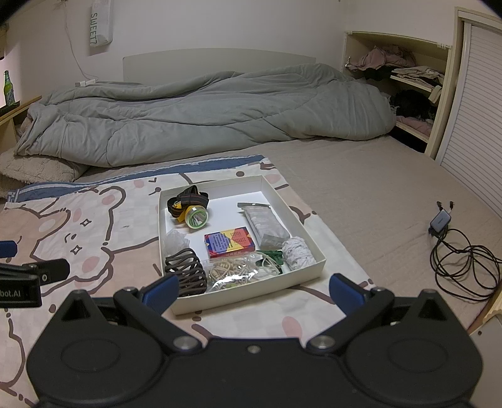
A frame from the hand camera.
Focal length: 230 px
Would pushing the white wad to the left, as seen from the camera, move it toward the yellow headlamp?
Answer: yes
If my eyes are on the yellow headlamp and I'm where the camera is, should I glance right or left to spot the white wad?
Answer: right
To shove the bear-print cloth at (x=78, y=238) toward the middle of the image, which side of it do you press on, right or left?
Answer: left
